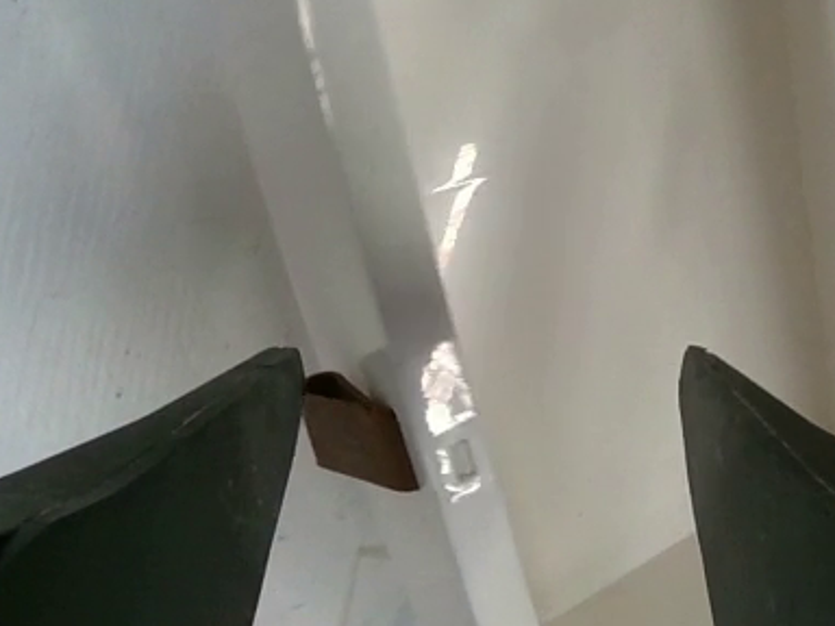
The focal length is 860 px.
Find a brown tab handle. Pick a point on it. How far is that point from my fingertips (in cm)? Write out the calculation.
Where the fingertips would meet: at (488, 373), depth ≈ 14.9 cm
Brown tab handle: at (357, 429), depth ≈ 18.6 cm
Forward = object depth - fingertip depth = 18.6 - 14.9 = 3.7 cm
Right of the fingertips ≈ -3.0 cm
Down from the fingertips ≈ 1.6 cm
Straight-line distance = sqrt(forward^2 + right^2 + down^2) = sqrt(3.7^2 + (-3.0)^2 + 1.6^2) = 5.0 cm
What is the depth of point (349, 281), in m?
0.168
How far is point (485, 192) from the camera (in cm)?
23.7
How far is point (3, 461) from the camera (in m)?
0.260
